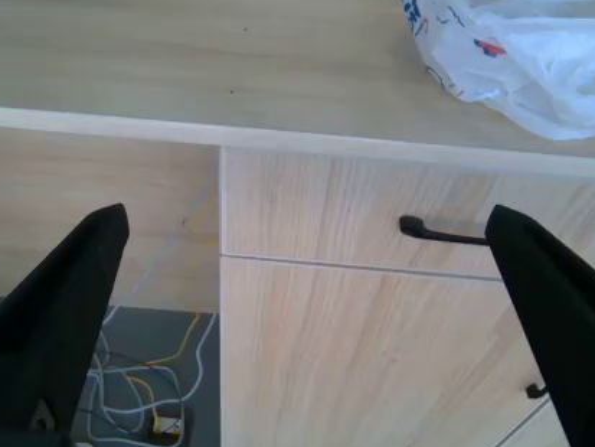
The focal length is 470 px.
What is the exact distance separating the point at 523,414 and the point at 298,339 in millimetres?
373

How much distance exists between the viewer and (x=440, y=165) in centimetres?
38.9

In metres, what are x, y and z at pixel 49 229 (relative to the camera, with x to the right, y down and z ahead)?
(-0.594, 0.016, 1.114)

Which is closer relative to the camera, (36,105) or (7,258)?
(36,105)

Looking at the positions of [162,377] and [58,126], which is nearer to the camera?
[58,126]

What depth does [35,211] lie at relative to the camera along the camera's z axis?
1.073 metres

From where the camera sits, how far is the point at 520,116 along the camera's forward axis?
39.4cm

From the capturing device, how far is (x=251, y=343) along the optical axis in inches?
22.49

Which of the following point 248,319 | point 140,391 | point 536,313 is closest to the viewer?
point 536,313

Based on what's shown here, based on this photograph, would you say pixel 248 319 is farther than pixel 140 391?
No

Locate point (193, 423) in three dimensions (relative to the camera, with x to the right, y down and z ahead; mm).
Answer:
(-249, 481, 1119)

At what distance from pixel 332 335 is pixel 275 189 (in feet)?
0.748

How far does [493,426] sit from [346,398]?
0.238 meters

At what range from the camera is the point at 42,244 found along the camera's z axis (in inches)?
45.30

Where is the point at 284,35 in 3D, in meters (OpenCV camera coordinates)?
(-0.014, -0.195, 0.500)

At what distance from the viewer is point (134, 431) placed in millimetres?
1092

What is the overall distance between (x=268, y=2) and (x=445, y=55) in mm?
259

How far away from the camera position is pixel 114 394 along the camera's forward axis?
1.141 metres

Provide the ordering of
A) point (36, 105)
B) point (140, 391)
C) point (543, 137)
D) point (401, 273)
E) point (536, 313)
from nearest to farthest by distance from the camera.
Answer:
point (536, 313)
point (36, 105)
point (543, 137)
point (401, 273)
point (140, 391)

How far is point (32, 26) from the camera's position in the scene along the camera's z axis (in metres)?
0.462

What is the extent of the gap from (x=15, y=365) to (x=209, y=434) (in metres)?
1.149

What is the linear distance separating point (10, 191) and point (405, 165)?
971mm

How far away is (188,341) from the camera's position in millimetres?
1246
